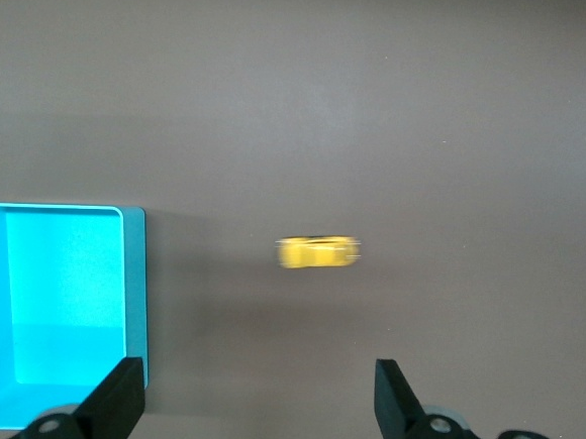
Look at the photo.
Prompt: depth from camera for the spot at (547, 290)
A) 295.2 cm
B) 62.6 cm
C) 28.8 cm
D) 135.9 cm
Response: B)

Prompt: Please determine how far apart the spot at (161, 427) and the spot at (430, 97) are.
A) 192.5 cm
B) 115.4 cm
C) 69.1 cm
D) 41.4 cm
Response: C)

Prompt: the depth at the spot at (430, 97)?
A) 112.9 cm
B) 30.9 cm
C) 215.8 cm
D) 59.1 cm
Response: D)

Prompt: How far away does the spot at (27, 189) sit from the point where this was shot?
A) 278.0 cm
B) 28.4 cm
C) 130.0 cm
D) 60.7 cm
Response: D)

